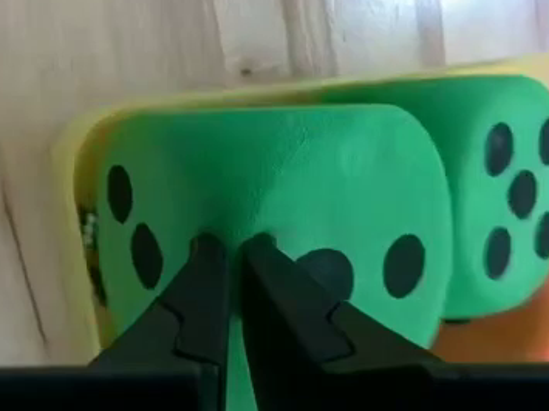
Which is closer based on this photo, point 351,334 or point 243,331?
point 351,334

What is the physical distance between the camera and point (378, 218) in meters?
0.127

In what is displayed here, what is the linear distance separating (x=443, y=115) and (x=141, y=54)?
0.342 ft

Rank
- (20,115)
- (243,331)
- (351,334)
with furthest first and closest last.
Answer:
(20,115)
(243,331)
(351,334)

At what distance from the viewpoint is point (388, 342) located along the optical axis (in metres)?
0.069

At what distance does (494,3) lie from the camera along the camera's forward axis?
0.287m

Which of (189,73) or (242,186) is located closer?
(242,186)

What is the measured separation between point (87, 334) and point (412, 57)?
0.198 m

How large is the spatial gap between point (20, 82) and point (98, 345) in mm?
103

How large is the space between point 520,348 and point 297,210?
138mm

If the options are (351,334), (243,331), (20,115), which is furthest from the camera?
(20,115)

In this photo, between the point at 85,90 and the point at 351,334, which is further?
the point at 85,90

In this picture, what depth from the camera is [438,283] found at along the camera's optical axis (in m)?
0.146

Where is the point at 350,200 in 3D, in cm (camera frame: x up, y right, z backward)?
(0.1, 1.7, -12.1)

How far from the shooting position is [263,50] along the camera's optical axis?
20.8cm

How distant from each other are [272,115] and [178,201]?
3.0 centimetres

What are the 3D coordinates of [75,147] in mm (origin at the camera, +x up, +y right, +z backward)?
(20, -71, -170)

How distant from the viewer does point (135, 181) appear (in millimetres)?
123

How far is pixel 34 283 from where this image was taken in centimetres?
17.1

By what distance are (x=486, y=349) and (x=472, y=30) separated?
167 mm

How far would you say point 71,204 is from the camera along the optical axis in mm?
173

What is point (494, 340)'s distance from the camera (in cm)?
20.9

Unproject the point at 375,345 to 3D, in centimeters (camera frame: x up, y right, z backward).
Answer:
(-1.8, 1.2, -6.7)
